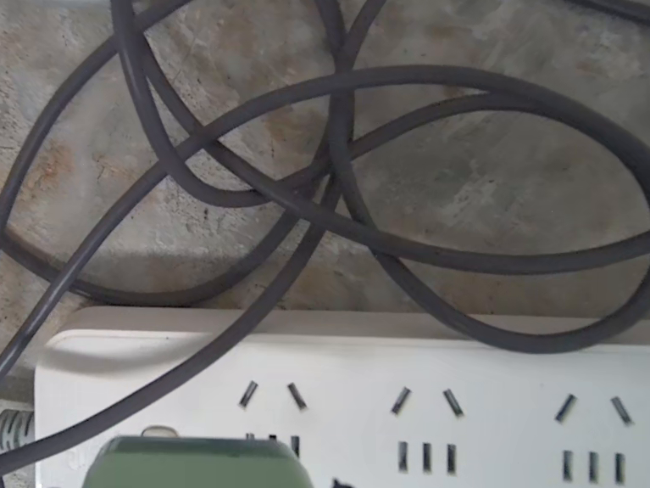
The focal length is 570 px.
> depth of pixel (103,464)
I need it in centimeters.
9.8 cm
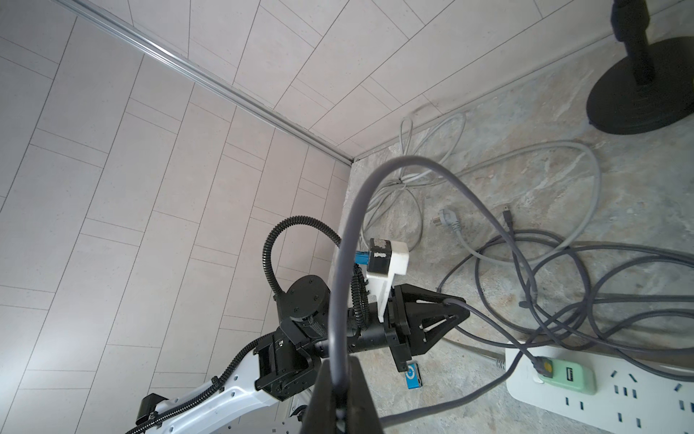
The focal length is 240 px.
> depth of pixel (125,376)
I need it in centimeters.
62.5 cm
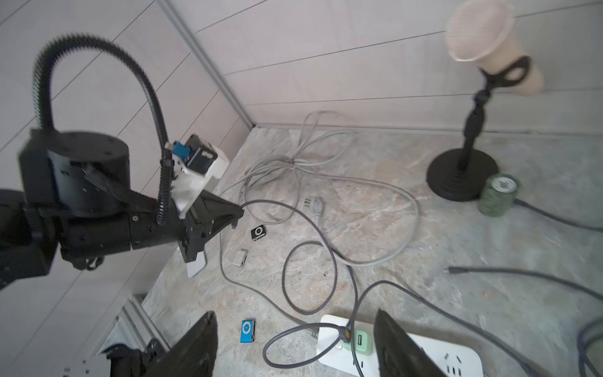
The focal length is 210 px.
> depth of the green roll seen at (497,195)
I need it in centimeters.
33.4 cm
